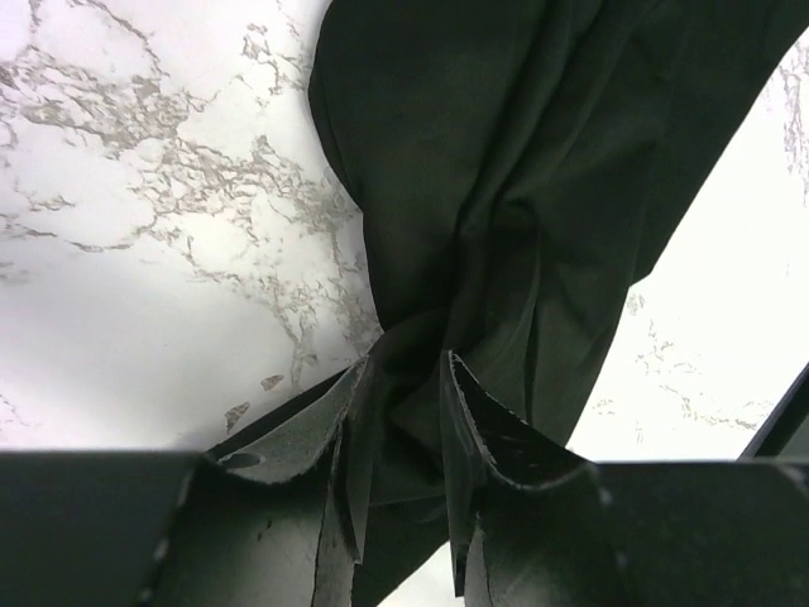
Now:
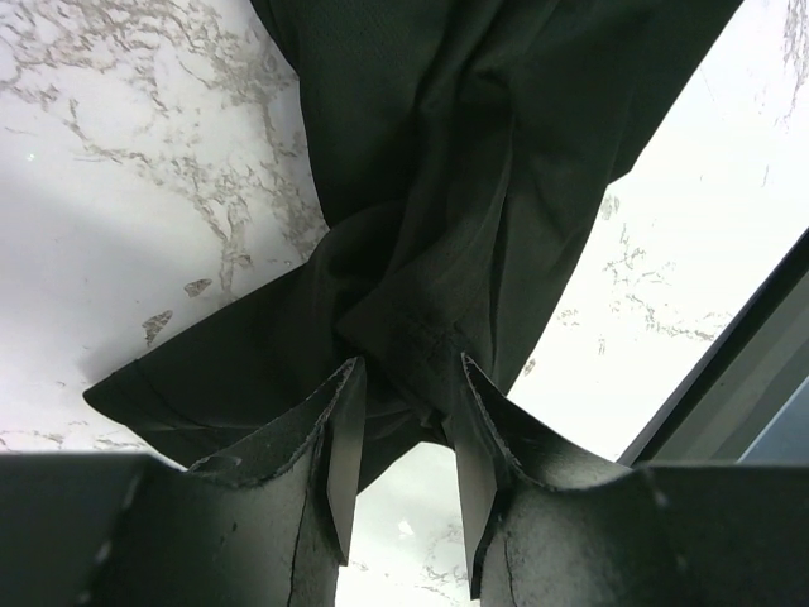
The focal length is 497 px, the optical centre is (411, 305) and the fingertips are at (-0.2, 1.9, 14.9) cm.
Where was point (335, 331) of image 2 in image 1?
[389, 420]
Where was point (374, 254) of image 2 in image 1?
[422, 354]
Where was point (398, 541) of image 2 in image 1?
out of view
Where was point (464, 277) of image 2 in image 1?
[502, 373]
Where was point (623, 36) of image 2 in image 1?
[634, 163]
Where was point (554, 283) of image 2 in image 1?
[585, 376]
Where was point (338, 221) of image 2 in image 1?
[391, 326]
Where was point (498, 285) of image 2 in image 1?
[532, 379]
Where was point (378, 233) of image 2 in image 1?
[426, 335]
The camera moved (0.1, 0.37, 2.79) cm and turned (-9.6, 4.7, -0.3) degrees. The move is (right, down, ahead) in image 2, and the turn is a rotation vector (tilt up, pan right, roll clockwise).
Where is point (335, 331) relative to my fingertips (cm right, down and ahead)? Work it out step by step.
Match in image 1: (389, 420)
Lens distortion: small
Without the rotation = (389, 420) rotated by (9.6, -4.7, 0.3) degrees = (348, 335)
Parallax in x = 348 − 335 = 13 px
Pixels from centre = 348 − 411 = -63 px
Depth = (focal length × move right − pixels from centre × move ahead) ÷ parallax = (497 × 0.1 − (-63) × 2.79) ÷ 13 = (49.7 − (-175.77)) ÷ 13 = 225.47 ÷ 13 = 17.3 cm
Right of the camera = (x − centre x) × depth ÷ focal length = (335 − 411) × 17.3 ÷ 497 = -2.6 cm
Down from the camera = (y − centre y) × depth ÷ focal length = (331 − 305) × 17.3 ÷ 497 = 0.9 cm
From the fingertips = (right, down, depth) − fingertips = (-2.6, 0.9, 17.3) − (-0.2, 1.9, 14.9) = (-2.4, -1.0, 2.4) cm
If I closed now, would that point be between the fingertips? no
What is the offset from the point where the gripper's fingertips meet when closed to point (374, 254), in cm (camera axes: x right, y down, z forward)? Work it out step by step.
Match in image 1: (422, 354)
Lens distortion: small
Without the rotation = (422, 354) rotated by (9.6, -4.7, 0.3) degrees = (381, 270)
Parallax in y = 270 − 254 = 16 px
Pixels from centre = 270 − 305 = -35 px
Depth = (focal length × move down − pixels from centre × move ahead) ÷ parallax = (497 × 0.37 − (-35) × 2.79) ÷ 16 = (183.89 − (-97.65)) ÷ 16 = 281.54 ÷ 16 = 17.6 cm
Right of the camera = (x − centre x) × depth ÷ focal length = (374 − 411) × 17.6 ÷ 497 = -1.3 cm
Down from the camera = (y − centre y) × depth ÷ focal length = (254 − 305) × 17.6 ÷ 497 = -1.8 cm
From the fingertips = (right, down, depth) − fingertips = (-1.3, -1.8, 17.6) − (-0.2, 1.9, 14.9) = (-1.1, -3.7, 2.7) cm
If I closed now, would that point be between the fingertips? no
